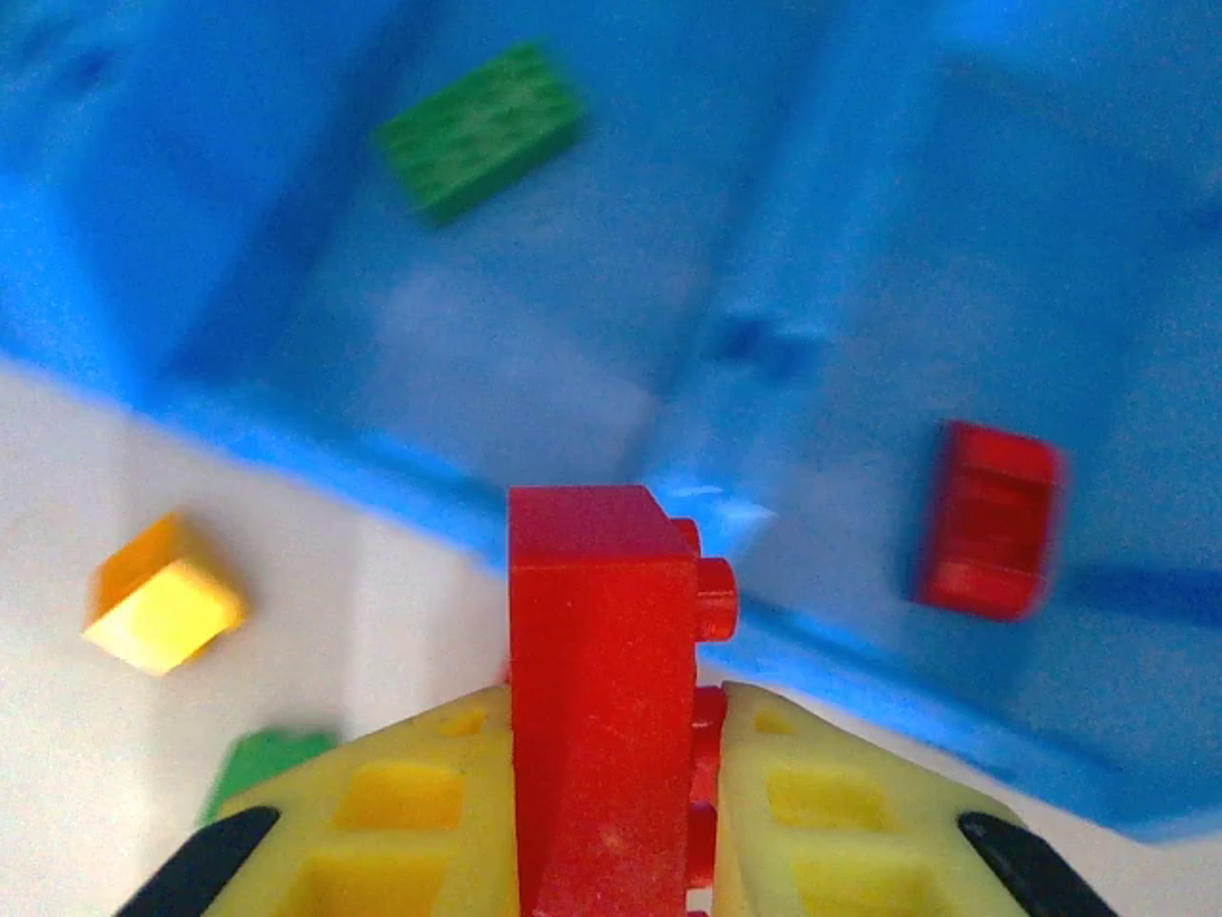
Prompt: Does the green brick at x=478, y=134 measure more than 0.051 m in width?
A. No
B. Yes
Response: A

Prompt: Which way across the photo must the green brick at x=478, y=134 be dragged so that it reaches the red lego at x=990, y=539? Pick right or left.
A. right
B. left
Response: A

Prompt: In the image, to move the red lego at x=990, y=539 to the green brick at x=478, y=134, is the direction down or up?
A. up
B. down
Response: A

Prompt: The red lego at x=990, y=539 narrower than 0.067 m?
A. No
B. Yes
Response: B

